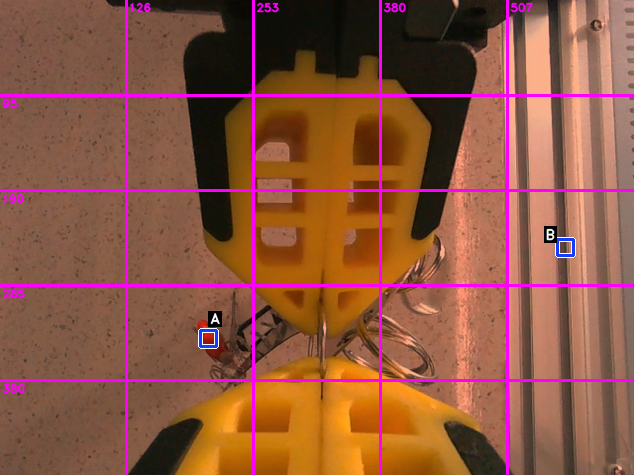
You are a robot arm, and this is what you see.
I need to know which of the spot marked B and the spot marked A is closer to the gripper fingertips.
The spot marked A
